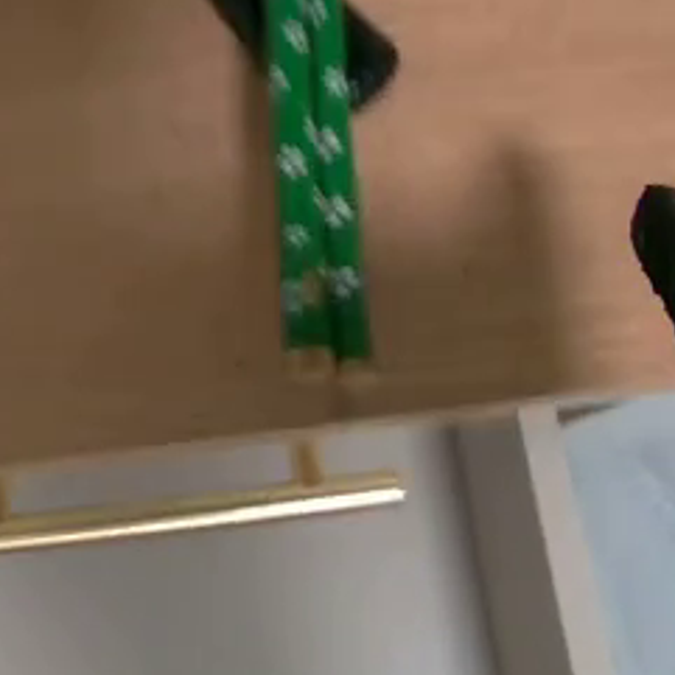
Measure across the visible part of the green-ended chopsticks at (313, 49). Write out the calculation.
Actual span ≈ 1.3 cm
Edges: (271, 52), (344, 48)
Apparent span = √((344 − 271)² + (52 − 48)²) = 73 px
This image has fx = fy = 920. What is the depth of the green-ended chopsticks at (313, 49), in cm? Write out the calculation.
Depth = focal length × actual span / apparent span = 920 × 1.3 / 73 = 16.4 cm
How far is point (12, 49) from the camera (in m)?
0.167
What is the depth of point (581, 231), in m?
0.150
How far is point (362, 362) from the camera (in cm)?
13.9
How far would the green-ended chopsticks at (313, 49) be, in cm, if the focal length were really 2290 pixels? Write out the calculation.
Depth = focal length × actual span / apparent span = 2290 × 1.3 / 73 = 40.8 cm
